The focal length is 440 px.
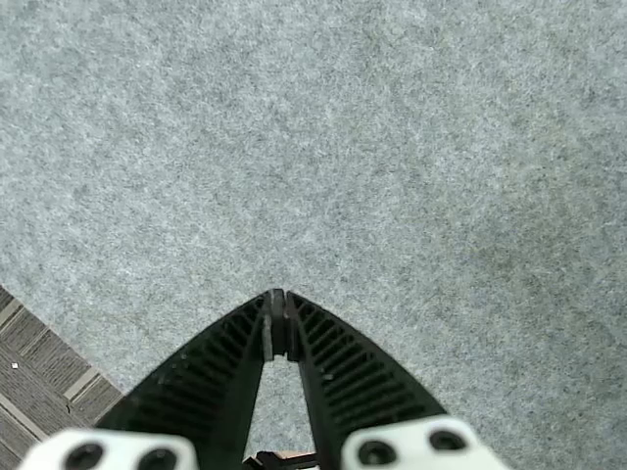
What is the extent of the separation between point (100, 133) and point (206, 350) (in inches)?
7.43

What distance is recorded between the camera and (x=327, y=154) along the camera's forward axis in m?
0.244

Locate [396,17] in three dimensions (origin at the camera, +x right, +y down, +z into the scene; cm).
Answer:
(4.8, -10.9, 22.9)

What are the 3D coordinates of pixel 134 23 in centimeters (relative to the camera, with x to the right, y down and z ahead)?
(-8.8, -10.9, 23.6)

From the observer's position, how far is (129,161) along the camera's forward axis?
250 millimetres

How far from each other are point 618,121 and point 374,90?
128mm

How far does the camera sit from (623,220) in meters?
0.243

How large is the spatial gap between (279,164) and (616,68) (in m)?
0.181

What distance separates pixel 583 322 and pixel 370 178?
0.148 m

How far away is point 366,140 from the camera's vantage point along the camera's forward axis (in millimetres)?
241

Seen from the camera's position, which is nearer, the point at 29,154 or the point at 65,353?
the point at 29,154

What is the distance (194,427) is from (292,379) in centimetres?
19.5

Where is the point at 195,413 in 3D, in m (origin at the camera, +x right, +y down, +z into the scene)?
(-0.020, 0.035, 0.085)

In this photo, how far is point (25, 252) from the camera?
0.264 metres

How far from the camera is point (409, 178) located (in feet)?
0.801

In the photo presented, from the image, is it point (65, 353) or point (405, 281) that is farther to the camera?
point (65, 353)

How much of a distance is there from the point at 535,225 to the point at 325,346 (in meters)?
0.187

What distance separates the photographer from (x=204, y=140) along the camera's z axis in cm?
24.6

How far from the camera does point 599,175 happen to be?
239 millimetres

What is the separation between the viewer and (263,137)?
244 mm

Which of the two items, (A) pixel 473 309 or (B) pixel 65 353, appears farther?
(B) pixel 65 353
